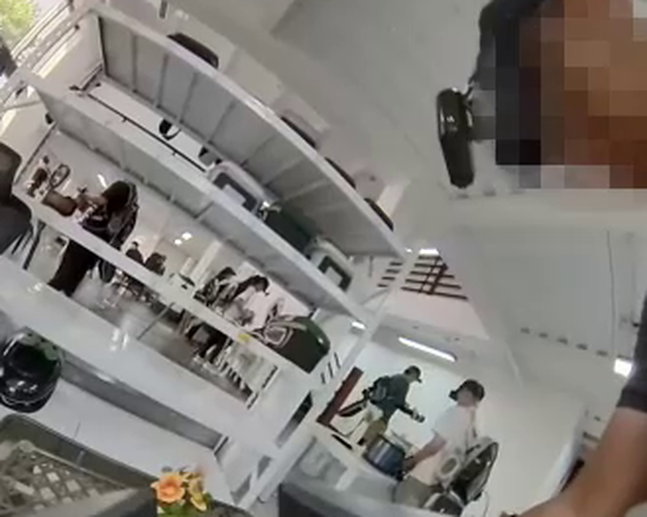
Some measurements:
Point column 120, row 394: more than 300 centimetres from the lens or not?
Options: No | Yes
No
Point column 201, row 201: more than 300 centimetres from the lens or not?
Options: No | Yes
No
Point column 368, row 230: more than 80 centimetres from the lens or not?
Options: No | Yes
Yes
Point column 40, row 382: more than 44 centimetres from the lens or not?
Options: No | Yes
Yes
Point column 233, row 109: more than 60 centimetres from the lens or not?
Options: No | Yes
Yes
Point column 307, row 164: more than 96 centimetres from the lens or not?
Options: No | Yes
Yes
